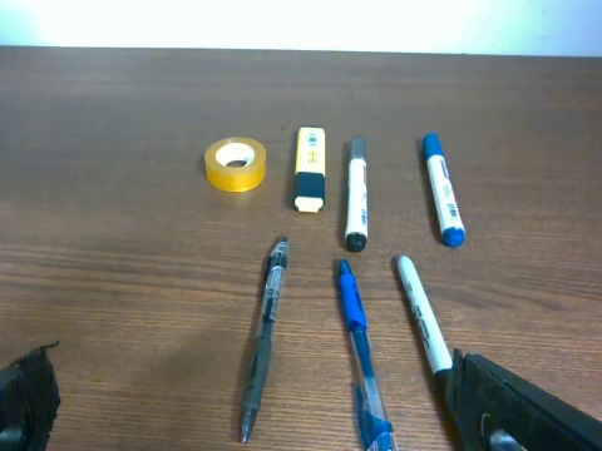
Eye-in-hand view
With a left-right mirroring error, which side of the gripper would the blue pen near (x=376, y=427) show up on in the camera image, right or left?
left
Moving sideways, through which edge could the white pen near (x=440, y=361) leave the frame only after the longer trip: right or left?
left
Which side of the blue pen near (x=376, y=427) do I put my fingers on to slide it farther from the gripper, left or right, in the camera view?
left
